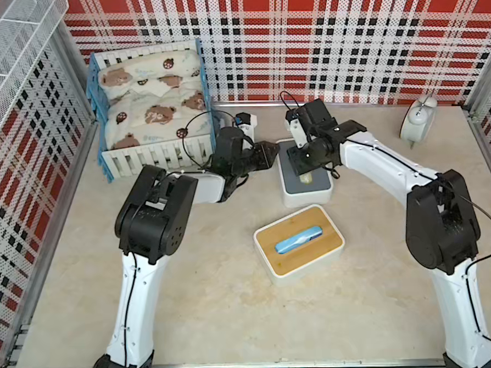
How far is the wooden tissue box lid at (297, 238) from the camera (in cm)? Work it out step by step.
True size ~ 17.9 cm
Opposite edges: (262, 255), (332, 222)
Apparent size = sqrt((332 - 262)**2 + (255 - 222)**2) = 77 px
Focal length ~ 400 px
Depth = focal length * true size / apparent size = 400 * 17.9 / 77 = 93.0 cm
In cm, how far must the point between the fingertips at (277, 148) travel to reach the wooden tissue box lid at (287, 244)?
26.8
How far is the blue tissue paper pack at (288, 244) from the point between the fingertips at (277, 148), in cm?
26.9
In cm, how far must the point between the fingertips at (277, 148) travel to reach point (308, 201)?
16.4
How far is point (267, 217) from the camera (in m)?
0.993
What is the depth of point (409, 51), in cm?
114.0
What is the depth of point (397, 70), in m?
1.190
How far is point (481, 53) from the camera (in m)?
1.131
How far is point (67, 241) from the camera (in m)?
0.966
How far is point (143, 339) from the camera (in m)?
0.655
